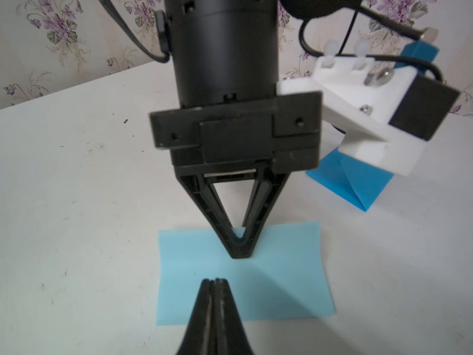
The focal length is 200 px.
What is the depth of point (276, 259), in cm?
15.7
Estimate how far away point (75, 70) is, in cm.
50.9
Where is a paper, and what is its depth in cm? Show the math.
Pixel: (276, 281)
Edges: (160, 279), (322, 269)
Size in pixels = sqrt((322 - 160)^2 + (279 - 269)^2) = 162 px
True size ≈ 12.4 cm
Distance = focal length * true size / size in pixels = 200 * 12.4 / 162 = 15.3 cm
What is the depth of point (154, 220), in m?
0.192
